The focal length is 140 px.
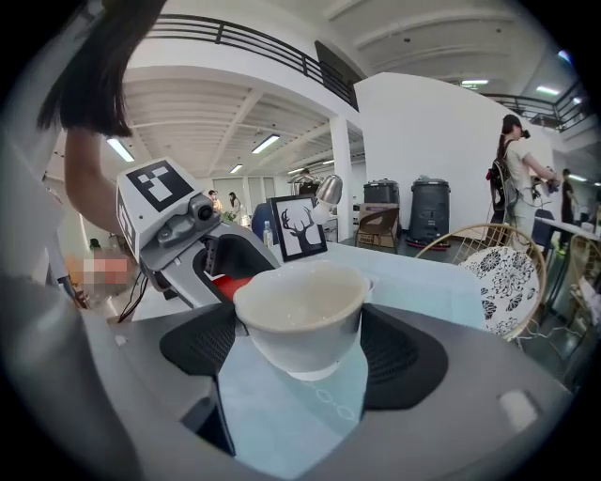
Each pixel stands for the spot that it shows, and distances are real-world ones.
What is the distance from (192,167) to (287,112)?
3885mm

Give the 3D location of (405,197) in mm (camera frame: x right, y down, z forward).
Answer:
(1973, -714, 2232)

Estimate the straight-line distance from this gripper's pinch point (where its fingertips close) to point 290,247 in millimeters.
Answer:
318

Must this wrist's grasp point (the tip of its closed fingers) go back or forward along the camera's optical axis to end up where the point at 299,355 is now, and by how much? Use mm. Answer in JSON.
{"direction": "back", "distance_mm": 36}

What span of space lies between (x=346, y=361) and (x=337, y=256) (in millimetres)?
298

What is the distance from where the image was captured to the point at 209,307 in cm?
6.4

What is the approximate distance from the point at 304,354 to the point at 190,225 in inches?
5.68

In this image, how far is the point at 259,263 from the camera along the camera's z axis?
163 mm

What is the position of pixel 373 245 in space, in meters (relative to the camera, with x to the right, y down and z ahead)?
(1.154, 0.149, 2.057)

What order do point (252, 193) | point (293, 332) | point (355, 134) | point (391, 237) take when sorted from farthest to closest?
point (252, 193) > point (355, 134) > point (391, 237) > point (293, 332)

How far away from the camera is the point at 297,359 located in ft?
0.245

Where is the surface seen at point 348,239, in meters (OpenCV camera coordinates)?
(0.930, 0.056, 2.566)

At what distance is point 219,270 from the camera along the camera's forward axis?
16.8 centimetres

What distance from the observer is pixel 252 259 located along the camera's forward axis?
0.166 m

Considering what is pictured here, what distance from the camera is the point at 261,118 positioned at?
2.289 metres

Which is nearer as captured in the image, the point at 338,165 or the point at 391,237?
the point at 391,237

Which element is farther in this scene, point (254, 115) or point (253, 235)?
point (254, 115)

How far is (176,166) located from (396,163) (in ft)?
10.336

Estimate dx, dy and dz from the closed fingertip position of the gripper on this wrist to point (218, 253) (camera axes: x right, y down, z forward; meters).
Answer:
(-0.087, -0.033, 0.045)

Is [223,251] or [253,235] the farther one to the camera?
[253,235]

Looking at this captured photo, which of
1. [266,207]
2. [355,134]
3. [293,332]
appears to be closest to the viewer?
[293,332]

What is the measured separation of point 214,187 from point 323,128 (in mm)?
4268

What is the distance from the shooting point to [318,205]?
341 mm

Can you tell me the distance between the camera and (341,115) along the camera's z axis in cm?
207.5

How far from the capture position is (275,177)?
17.666 feet

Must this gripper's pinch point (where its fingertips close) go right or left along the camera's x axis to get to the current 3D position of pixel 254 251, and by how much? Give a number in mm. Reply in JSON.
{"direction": "left", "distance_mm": 47}

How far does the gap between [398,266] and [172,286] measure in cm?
41.1
